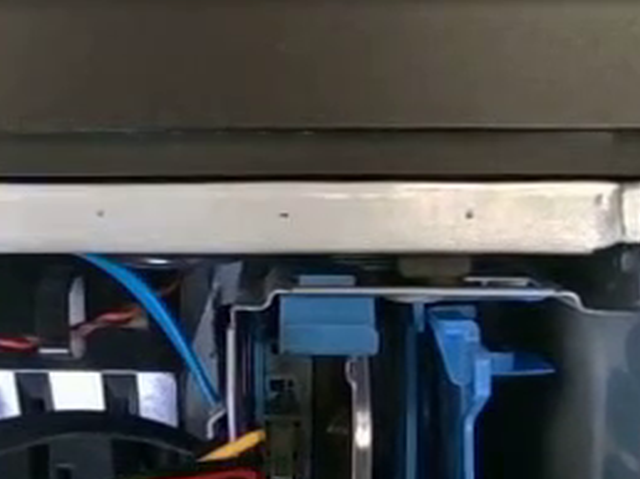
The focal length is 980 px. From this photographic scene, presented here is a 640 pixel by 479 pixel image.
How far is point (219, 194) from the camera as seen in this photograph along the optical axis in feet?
0.488

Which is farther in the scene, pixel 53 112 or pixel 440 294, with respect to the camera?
pixel 440 294

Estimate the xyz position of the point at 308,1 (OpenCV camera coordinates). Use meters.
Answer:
(-0.002, -0.036, 0.148)

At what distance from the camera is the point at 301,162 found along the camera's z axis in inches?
5.87

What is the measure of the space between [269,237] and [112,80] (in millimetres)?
33

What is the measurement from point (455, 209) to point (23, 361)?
0.113 metres

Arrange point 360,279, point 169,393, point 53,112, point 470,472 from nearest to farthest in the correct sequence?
1. point 53,112
2. point 360,279
3. point 470,472
4. point 169,393

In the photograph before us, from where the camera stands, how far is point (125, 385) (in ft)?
0.734

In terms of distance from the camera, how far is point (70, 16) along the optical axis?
5.70 inches

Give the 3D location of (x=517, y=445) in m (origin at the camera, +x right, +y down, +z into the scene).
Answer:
(0.043, 0.045, 0.219)

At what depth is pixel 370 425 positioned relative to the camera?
179 millimetres

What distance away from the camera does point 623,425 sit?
0.185 meters

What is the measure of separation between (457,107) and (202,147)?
39mm

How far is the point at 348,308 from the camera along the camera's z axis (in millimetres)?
167

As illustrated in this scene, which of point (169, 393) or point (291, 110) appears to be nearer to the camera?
point (291, 110)

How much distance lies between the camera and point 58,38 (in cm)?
14.5

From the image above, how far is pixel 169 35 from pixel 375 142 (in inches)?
1.37
